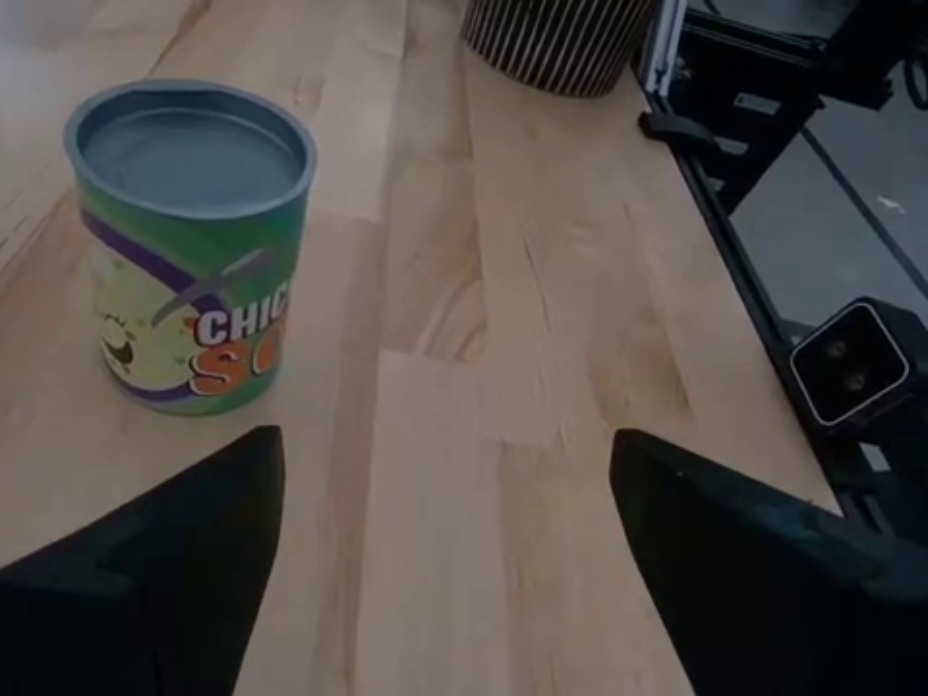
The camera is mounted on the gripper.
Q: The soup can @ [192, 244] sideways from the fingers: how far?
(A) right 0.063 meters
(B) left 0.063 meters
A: (B)
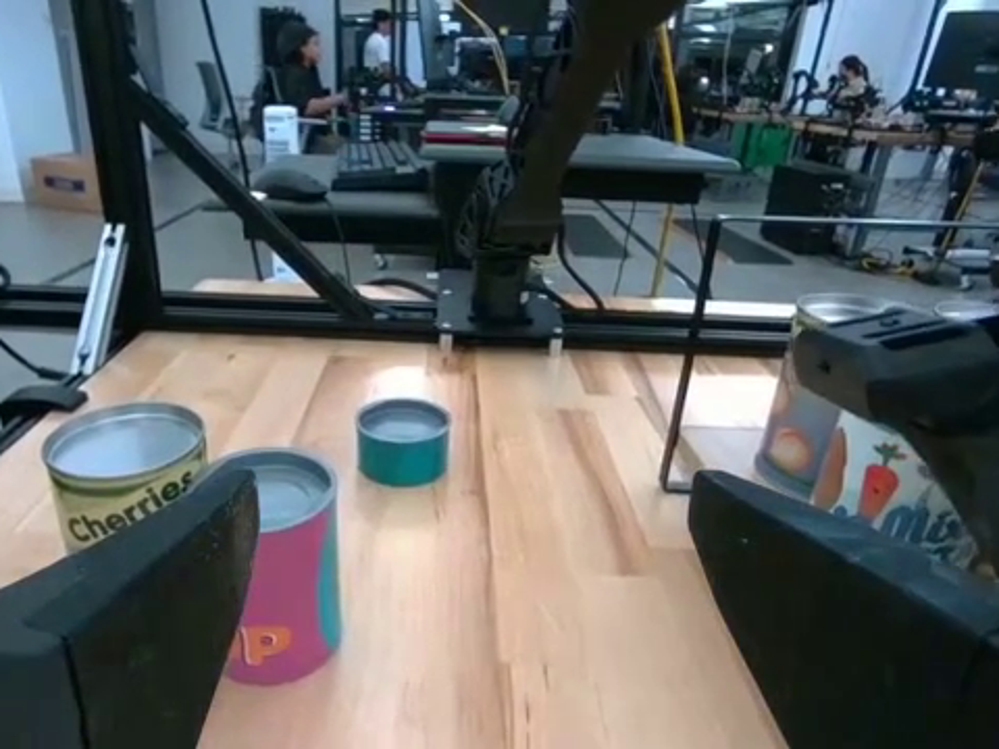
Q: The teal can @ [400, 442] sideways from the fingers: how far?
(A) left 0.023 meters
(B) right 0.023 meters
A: (A)
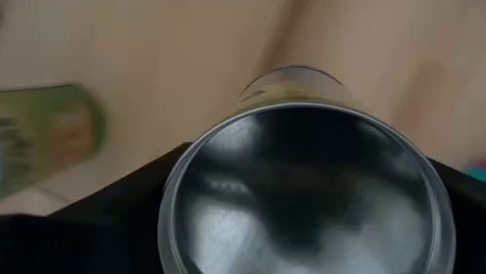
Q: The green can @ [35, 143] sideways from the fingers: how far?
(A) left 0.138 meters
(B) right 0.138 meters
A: (A)
